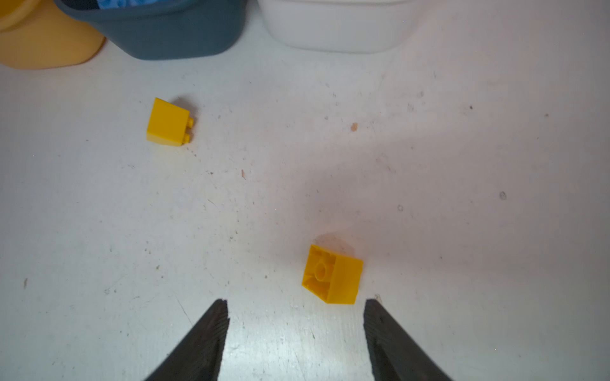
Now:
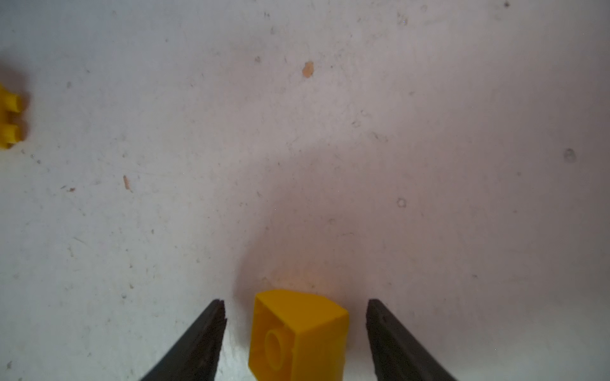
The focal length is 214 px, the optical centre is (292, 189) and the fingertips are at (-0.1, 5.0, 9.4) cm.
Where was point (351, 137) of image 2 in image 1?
[374, 167]
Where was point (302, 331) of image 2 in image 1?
[340, 255]
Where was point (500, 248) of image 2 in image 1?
[456, 242]
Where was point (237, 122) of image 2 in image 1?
[310, 150]
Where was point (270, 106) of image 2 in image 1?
[330, 144]
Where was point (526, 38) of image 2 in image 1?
[481, 127]
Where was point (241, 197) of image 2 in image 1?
[307, 191]
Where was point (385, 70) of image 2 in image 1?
[398, 133]
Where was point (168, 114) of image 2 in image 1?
[271, 140]
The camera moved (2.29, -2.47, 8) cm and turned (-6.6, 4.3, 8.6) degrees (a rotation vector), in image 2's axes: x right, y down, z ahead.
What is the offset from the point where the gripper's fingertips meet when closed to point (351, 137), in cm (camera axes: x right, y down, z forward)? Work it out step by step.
In image 1: (374, 167)
Lens distortion: small
Corrected for the turn = (374, 167) rotated by (6.6, -4.3, -8.6) degrees = (352, 132)
Shift in y = 132 - 137 = -5 px, too small to triangulate
Depth ≈ 10.5 cm
Right of the camera ≈ 2.9 cm
Down from the camera ≈ -2.4 cm
From the fingertips = (right, down, depth) - fingertips = (2.9, -2.4, 10.5) - (-0.1, 5.0, 9.4) = (3.0, -7.4, 1.1) cm
Between the fingers? no
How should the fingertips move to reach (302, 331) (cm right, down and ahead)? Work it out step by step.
In image 1: (340, 255)
Lens distortion: small
Corrected for the turn = (340, 255) rotated by (6.6, -4.3, -8.6) degrees = (329, 222)
Shift in y = 222 - 331 = -109 px
Pixels from centre = 222 - 189 = 33 px
Depth = (focal length * move down - pixels from centre * move ahead) / shift = (214 * (-2.47) - 33 * 8) / (-109) = (-528.58 - 264) / (-109) = -792.58 / (-109) = 7.3 cm
Right of the camera ≈ 0.4 cm
Down from the camera ≈ 4.5 cm
From the fingertips = (right, down, depth) - fingertips = (0.4, 4.5, 7.3) - (-0.1, 5.0, 9.4) = (0.5, -0.5, -2.1) cm
Between the fingers? maybe
